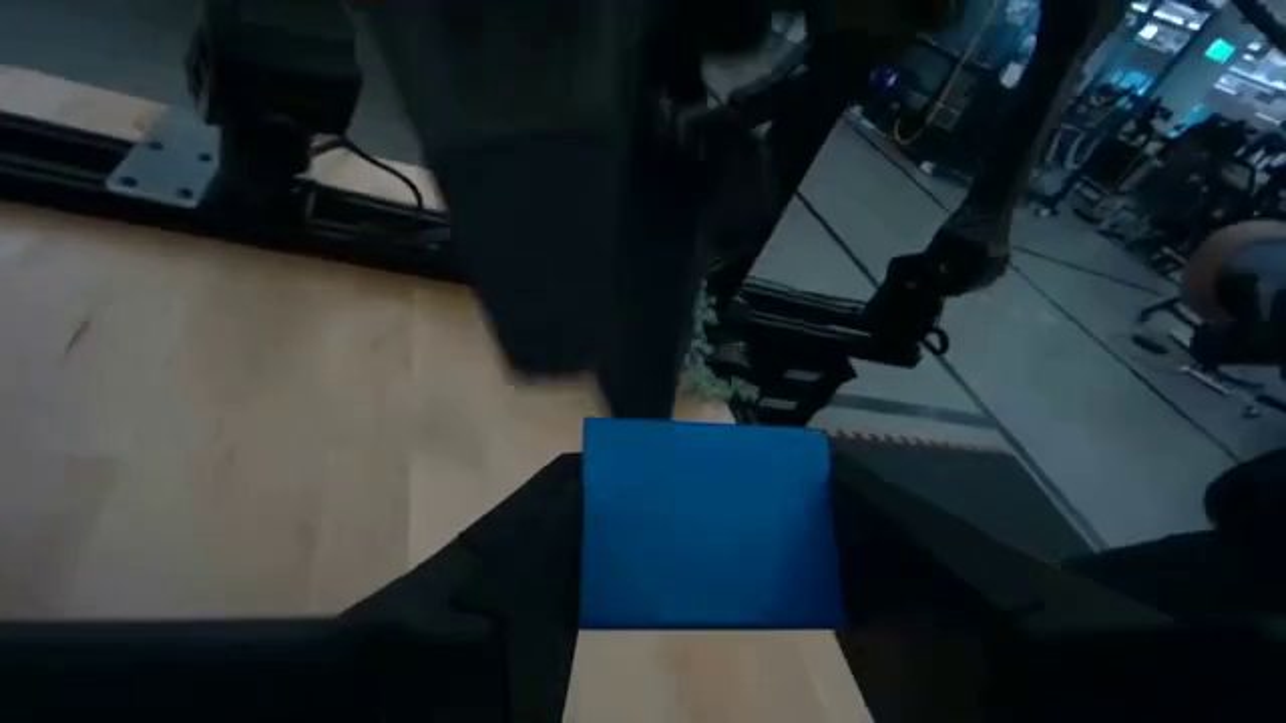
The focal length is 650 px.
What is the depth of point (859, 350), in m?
0.668
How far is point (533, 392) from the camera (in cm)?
44.9
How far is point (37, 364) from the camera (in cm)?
32.1
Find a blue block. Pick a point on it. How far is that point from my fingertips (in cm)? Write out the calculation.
Where the fingertips would meet: at (708, 480), depth ≈ 11.0 cm
Blue block: at (708, 543), depth ≈ 9.3 cm
Ahead = object depth − fingertip depth = 9.3 − 11.0 = -1.7 cm
Right of the fingertips ≈ -0.1 cm
Down from the fingertips ≈ 0.6 cm
Straight-line distance = √(ahead² + right² + down²) = √((-1.7)² + (-0.1)² + 0.6²) = 1.8 cm
